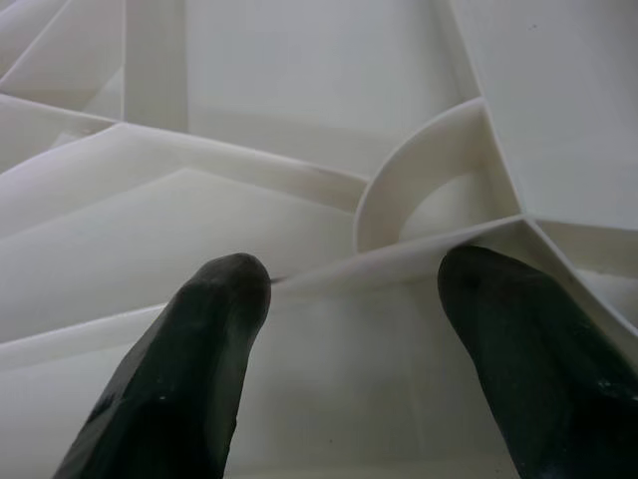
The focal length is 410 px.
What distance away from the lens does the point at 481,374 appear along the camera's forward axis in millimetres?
83

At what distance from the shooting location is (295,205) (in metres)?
0.137

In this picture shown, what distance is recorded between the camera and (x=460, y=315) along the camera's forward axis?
8.8 centimetres

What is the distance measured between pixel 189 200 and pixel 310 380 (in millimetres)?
83

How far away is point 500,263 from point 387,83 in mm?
75

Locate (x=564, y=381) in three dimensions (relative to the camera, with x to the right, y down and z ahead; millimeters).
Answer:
(35, 21, 57)

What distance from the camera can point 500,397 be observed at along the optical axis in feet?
0.244

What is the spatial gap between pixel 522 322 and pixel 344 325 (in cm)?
5.8

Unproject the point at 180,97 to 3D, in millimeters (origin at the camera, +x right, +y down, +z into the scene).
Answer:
(-57, -57, 163)

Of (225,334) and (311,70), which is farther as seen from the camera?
(311,70)

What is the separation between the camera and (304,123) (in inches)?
5.40

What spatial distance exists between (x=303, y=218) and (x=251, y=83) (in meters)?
0.060

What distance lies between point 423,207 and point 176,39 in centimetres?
13.3

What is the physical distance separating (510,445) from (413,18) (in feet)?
0.413

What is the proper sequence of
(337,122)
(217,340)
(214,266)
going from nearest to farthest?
(217,340)
(214,266)
(337,122)

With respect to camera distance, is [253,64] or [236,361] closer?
[236,361]

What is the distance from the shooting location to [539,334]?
0.063m

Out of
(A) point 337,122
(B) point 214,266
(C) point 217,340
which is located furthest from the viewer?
(A) point 337,122

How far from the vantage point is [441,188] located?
0.116 meters

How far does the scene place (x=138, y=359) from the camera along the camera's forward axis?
6.1cm

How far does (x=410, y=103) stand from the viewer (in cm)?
12.1

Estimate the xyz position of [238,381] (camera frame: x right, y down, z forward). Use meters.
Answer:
(-0.017, 0.029, 0.080)
